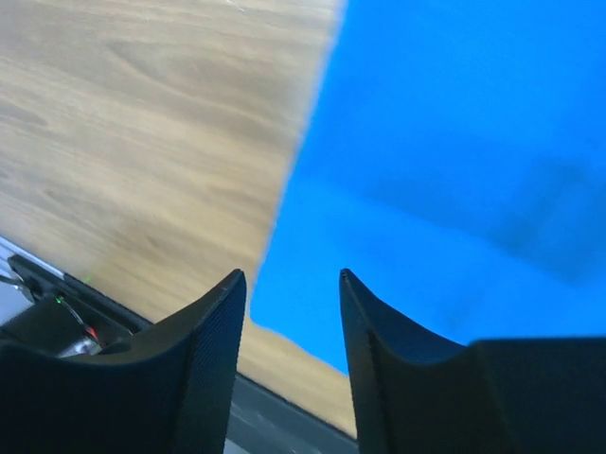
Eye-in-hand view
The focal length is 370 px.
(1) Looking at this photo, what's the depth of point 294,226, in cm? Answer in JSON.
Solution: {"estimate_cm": 20.6}
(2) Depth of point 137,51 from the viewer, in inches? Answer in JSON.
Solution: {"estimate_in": 7.8}
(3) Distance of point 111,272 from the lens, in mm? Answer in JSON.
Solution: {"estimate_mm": 338}
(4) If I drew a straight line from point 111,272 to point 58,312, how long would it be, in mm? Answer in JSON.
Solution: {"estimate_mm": 108}
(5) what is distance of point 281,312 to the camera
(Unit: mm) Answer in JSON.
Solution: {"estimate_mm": 251}
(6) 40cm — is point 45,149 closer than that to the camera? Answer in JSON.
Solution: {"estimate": true}
